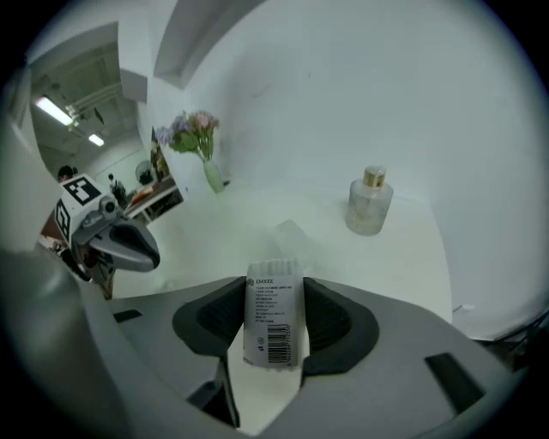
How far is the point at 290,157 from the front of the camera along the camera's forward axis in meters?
0.38

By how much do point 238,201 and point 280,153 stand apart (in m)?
0.20

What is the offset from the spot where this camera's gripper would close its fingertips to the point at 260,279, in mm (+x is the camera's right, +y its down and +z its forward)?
(-3, -10, -23)

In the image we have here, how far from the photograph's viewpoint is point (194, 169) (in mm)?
755

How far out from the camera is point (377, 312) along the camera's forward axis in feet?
0.14

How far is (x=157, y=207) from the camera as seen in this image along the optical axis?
2.26 metres

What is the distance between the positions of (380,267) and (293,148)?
1.164 ft

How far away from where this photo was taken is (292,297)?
0.08m

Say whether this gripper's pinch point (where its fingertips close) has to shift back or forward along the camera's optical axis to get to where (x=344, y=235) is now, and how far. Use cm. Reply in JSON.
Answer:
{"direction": "forward", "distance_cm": 10.2}

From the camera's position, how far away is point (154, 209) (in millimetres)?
2219

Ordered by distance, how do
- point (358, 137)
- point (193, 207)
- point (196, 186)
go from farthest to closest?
point (196, 186)
point (193, 207)
point (358, 137)

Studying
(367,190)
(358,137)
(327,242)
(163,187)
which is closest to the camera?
(367,190)

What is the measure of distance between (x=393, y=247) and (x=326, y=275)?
120 millimetres

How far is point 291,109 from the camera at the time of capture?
28.9cm

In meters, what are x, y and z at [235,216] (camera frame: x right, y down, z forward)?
(-0.106, 0.000, 0.333)

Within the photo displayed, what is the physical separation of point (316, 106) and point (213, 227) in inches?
15.55

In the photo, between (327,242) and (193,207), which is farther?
(193,207)

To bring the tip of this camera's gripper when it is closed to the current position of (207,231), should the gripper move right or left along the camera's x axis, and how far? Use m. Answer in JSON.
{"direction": "left", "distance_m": 0.168}

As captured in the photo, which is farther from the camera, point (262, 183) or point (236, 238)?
point (262, 183)

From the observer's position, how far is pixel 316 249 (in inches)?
7.93

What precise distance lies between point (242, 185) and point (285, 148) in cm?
22.7

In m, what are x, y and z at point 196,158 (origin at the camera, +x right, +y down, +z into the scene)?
(-0.524, -0.385, 0.737)

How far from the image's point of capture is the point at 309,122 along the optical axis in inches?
11.17

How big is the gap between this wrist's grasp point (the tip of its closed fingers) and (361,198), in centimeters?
16.9

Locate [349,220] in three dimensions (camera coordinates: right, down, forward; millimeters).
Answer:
(130, 8, 210)

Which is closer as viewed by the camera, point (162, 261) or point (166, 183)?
point (162, 261)

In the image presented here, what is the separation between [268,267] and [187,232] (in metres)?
0.34
